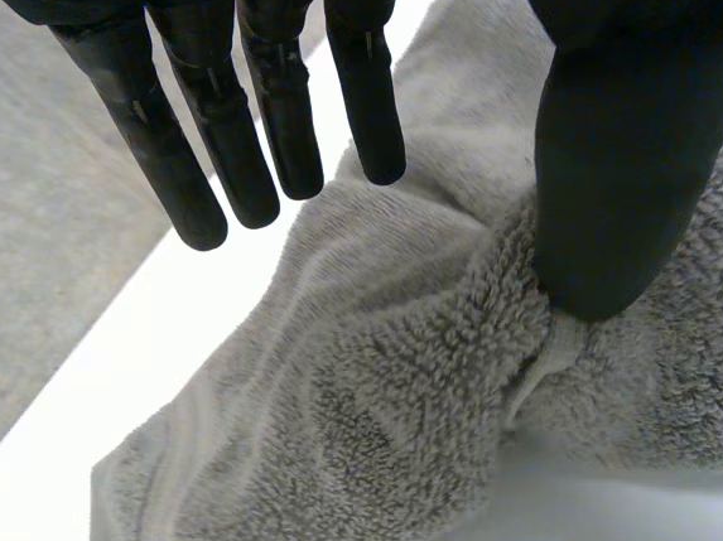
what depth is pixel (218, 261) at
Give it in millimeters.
That's 431 millimeters.

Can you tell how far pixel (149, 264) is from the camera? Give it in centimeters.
Roughly 58.0 centimeters from the viewpoint.

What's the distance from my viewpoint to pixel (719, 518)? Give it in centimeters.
Close to 12.1 centimeters.

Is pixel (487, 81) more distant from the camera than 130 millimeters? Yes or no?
yes

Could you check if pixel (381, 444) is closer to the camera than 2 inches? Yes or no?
no

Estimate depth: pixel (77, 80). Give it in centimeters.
Around 54.7 centimeters.

